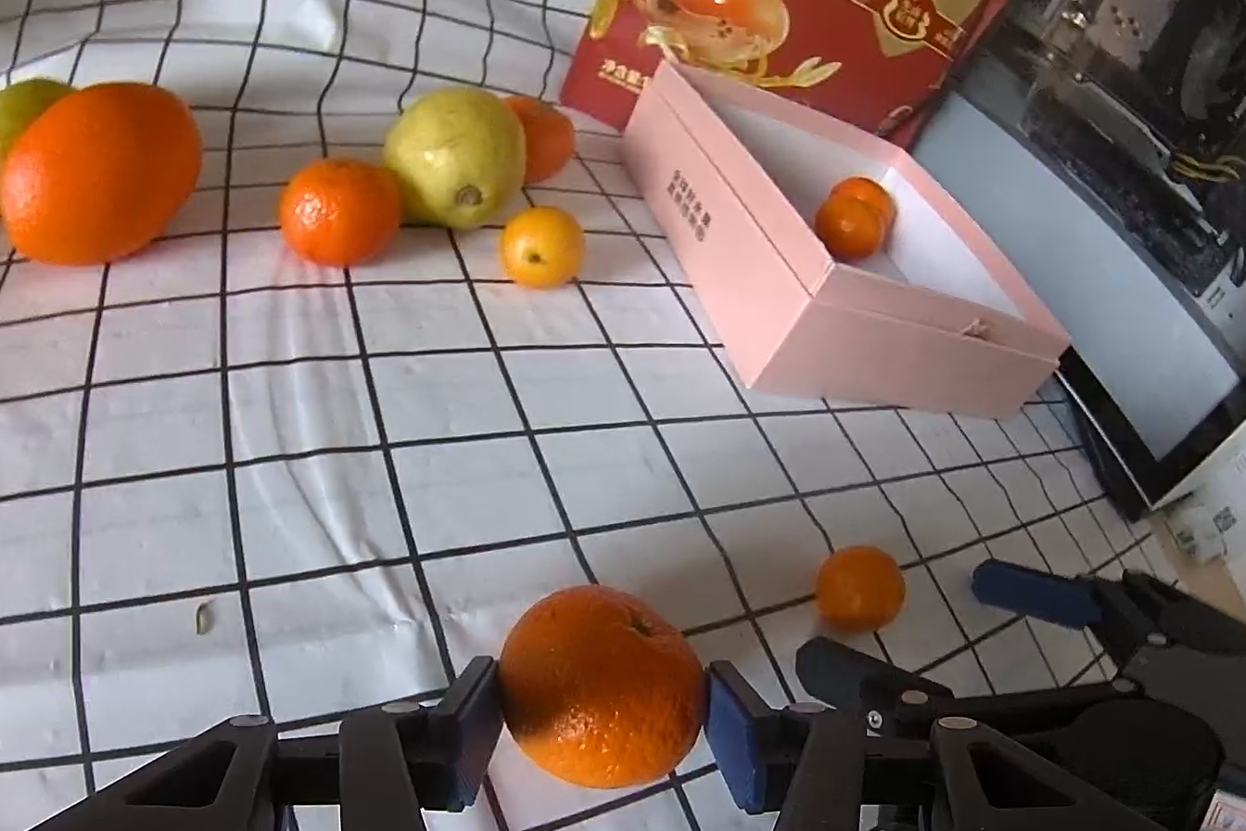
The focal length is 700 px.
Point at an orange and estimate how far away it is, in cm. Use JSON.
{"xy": [601, 686], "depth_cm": 12.8}
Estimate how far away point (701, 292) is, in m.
0.30
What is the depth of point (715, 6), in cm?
32.0
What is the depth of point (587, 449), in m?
0.23
